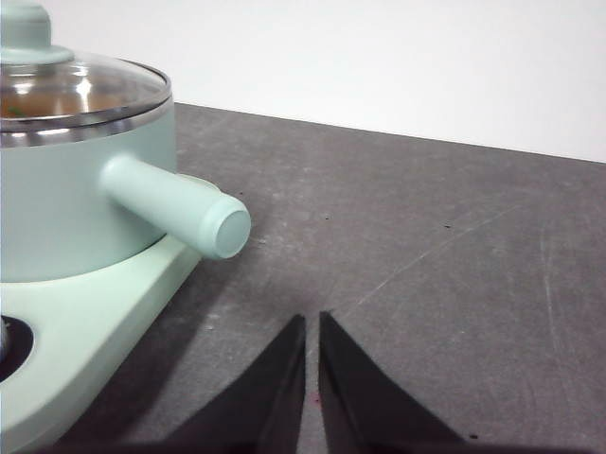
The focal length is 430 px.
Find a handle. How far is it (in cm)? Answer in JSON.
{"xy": [209, 219], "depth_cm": 19.3}
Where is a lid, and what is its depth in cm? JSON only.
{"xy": [55, 87], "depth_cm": 25.3}
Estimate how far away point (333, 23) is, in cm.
65.0
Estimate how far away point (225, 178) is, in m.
0.509
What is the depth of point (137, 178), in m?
0.224
